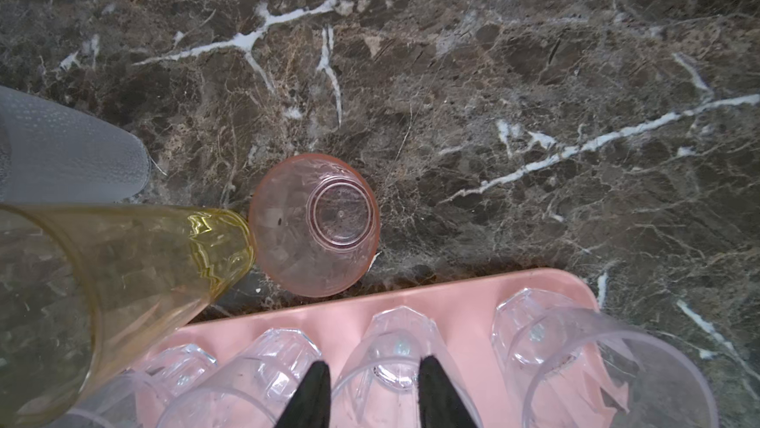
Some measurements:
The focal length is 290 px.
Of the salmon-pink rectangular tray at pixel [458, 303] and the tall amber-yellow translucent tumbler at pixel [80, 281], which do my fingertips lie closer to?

tall amber-yellow translucent tumbler

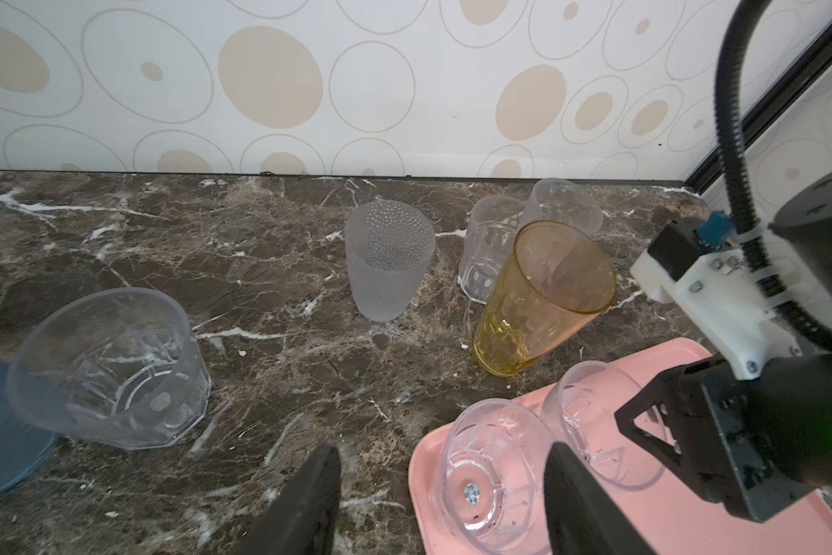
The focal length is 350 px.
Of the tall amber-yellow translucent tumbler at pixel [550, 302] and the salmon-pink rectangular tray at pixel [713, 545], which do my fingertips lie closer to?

tall amber-yellow translucent tumbler

